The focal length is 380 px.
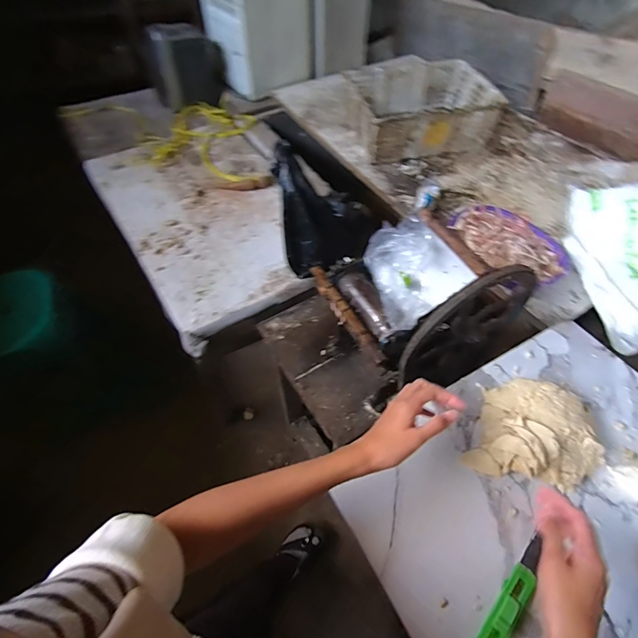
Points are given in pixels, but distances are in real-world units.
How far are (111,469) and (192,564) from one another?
1101 mm

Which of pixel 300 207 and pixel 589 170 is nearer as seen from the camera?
pixel 300 207

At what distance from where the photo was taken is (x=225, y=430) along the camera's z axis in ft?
4.594

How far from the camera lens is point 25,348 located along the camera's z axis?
3.563 ft

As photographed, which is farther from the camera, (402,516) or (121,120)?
(121,120)

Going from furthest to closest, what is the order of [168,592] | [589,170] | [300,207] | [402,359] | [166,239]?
[589,170], [166,239], [300,207], [402,359], [168,592]

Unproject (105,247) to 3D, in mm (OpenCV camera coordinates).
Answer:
(-644, -216, 1155)

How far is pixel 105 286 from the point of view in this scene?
46.37 inches

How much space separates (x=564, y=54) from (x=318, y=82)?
0.899m

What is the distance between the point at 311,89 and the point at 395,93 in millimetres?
360

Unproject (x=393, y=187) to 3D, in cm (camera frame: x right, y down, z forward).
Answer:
(24.0, -42.1, 121.5)

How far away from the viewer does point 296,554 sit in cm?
102.1

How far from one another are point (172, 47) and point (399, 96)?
85.9cm

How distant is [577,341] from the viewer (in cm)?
61.3

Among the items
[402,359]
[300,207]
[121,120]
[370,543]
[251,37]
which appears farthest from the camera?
[121,120]

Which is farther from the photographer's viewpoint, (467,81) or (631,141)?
(467,81)

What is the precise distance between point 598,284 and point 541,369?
441mm

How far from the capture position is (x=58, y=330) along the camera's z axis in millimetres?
1135

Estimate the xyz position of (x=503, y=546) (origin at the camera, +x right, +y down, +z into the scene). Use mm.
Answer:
(218, 269, 447)

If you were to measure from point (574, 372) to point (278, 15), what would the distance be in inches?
57.98

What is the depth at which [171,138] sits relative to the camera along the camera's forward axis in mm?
1408

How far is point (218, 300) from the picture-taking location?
0.975 m

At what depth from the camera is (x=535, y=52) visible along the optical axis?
137.1cm
